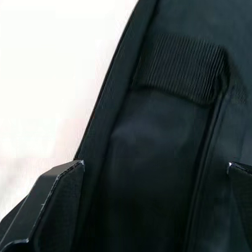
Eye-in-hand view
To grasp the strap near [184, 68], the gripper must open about 4.0 centimetres.
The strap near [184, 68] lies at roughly 11.4 centimetres from the camera.
